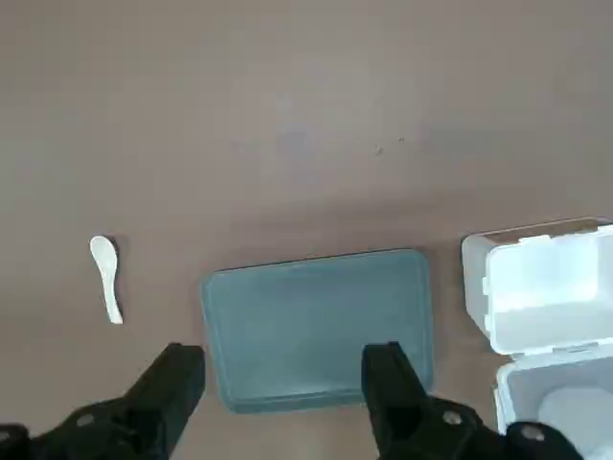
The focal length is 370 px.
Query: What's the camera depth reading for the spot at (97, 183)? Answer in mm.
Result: 553
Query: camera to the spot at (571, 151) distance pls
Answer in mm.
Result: 531
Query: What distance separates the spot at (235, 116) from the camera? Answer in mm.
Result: 531
